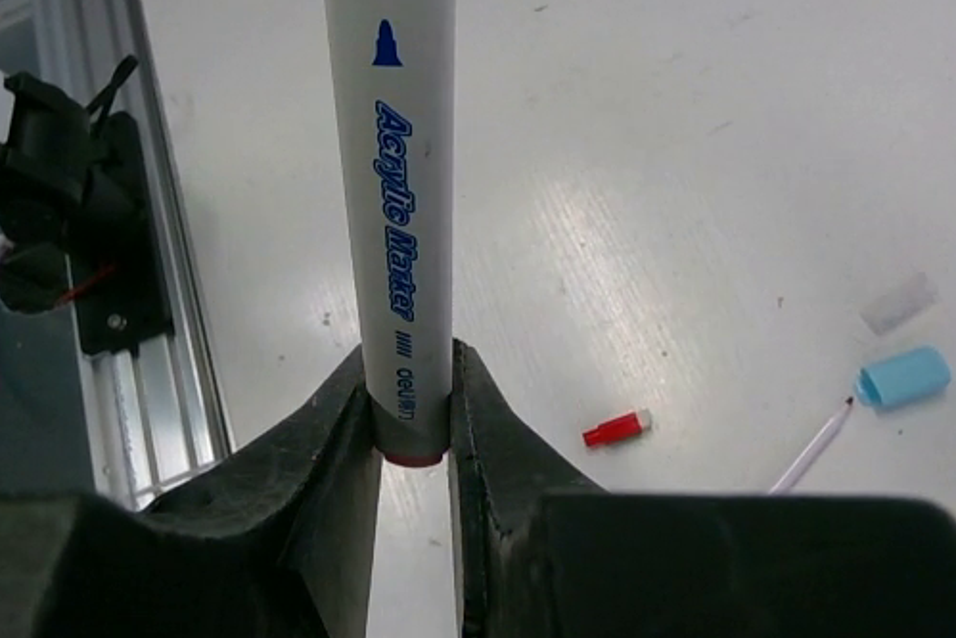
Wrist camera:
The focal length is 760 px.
Reading the objects left to right like words in a sentence, does the tiny red plastic cap at column 625, row 426 come after or before the light blue cap at column 914, row 376? Before
Would moving the light blue cap at column 914, row 376 rightward in the camera view bring it horizontally closer to the tiny red plastic cap at column 625, row 426? No
